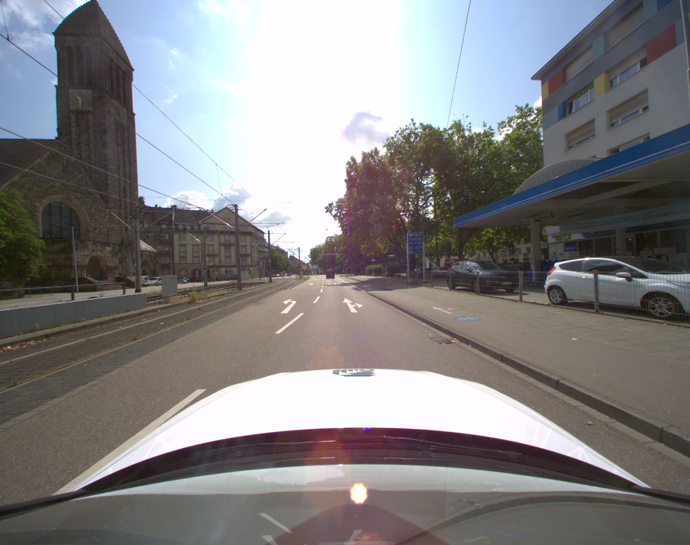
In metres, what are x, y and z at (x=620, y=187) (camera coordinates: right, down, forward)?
(12.60, -3.85, 12.01)

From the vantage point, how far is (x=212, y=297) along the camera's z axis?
1596 centimetres

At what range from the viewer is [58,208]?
35.2 m

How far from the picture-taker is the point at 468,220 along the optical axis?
17.7 metres

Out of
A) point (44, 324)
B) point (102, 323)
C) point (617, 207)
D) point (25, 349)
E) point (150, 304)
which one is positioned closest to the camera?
point (25, 349)

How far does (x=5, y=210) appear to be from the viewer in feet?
79.9

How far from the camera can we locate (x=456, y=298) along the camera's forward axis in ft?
35.9

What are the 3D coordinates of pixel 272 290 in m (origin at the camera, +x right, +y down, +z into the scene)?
(-6.15, 1.55, 20.44)

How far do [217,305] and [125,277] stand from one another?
3903cm

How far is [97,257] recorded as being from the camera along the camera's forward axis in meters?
36.9

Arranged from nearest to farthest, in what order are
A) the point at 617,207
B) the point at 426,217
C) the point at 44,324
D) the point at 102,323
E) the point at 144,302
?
the point at 44,324 → the point at 102,323 → the point at 144,302 → the point at 617,207 → the point at 426,217

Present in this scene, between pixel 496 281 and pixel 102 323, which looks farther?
pixel 496 281

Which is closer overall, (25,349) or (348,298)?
(25,349)

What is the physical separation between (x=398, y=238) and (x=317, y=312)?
3759 centimetres

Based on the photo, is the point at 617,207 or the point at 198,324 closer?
the point at 198,324

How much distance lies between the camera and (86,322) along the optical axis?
25.7 ft

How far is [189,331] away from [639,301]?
1093 centimetres

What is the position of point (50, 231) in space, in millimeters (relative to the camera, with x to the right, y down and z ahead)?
(-39611, -5139, 34143)

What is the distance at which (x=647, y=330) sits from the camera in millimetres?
4893

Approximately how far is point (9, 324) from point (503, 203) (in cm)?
1908

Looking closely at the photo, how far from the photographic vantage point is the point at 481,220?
17510 mm

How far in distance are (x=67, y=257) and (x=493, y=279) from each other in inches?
1844

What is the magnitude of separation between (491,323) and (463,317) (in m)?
0.93
